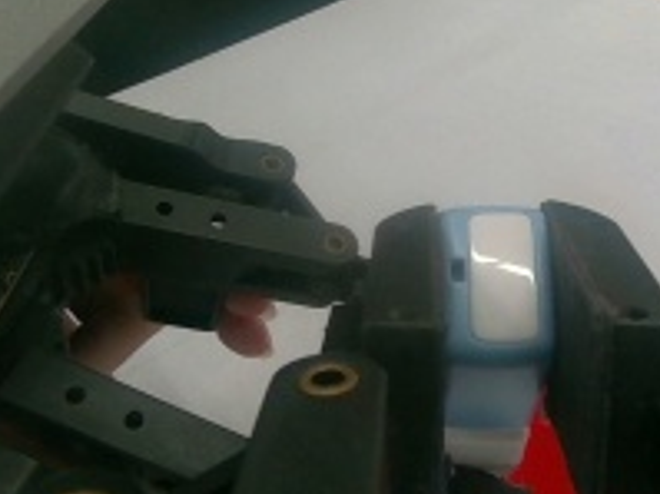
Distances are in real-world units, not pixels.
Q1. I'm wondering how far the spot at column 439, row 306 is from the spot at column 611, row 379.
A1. around 1.9 centimeters

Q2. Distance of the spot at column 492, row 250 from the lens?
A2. around 9.0 centimeters

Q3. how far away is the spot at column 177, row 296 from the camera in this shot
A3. around 15.9 centimeters

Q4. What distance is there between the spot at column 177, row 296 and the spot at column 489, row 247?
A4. around 8.6 centimeters

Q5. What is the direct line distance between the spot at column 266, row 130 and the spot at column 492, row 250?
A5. around 32.7 centimeters

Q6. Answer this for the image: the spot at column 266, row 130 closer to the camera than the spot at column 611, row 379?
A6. no

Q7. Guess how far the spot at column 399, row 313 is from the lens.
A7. around 7.5 centimeters

